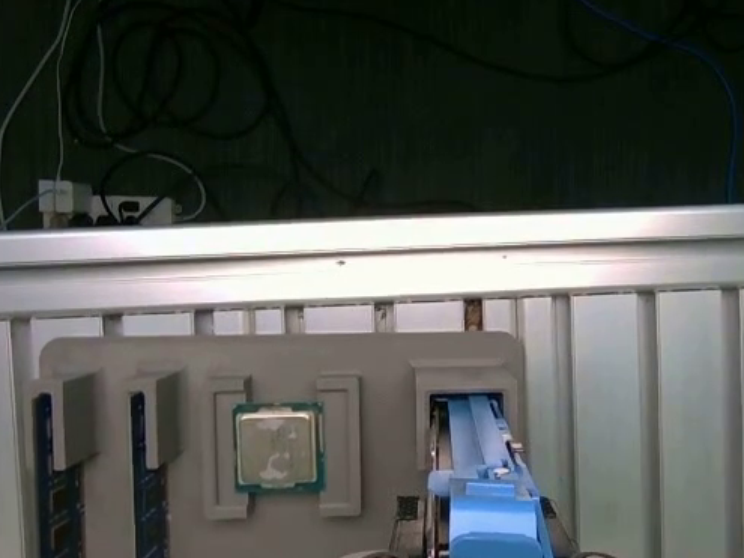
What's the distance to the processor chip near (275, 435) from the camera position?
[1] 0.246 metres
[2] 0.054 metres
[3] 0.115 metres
1
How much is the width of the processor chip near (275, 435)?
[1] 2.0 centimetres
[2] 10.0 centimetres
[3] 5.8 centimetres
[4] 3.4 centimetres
4
